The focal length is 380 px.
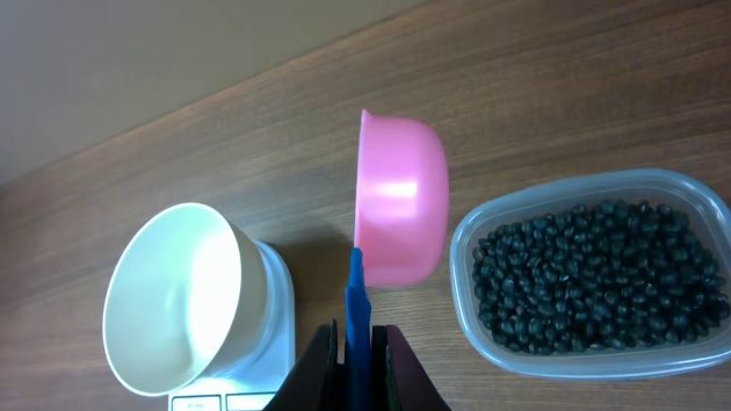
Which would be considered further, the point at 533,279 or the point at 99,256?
the point at 99,256

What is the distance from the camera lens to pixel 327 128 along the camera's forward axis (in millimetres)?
451

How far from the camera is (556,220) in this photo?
0.269 meters

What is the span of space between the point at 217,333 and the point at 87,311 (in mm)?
293

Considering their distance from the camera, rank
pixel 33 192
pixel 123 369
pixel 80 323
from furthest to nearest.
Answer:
pixel 33 192 → pixel 80 323 → pixel 123 369

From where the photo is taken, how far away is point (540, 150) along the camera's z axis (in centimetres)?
33.9

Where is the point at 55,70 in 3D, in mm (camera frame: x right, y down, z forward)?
(-426, -186, 506)

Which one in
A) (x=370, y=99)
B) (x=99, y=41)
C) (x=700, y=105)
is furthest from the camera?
(x=99, y=41)

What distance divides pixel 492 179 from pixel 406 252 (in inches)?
9.60

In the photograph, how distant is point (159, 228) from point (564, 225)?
362mm

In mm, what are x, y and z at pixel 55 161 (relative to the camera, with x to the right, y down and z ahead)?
(-594, -84, 705)

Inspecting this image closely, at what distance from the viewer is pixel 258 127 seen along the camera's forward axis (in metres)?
0.502

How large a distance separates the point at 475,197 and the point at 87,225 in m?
0.605

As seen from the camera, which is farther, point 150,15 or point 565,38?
point 150,15

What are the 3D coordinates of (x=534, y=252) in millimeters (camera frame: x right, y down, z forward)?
(120, 33, 268)

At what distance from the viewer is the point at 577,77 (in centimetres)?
34.6

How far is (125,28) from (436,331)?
1.637ft

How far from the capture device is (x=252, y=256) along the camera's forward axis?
332 mm

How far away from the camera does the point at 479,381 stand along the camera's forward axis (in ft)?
0.983

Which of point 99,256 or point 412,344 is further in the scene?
point 99,256

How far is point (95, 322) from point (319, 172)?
1.272ft

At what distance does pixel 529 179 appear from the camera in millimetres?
334

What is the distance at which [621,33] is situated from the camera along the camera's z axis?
0.343m
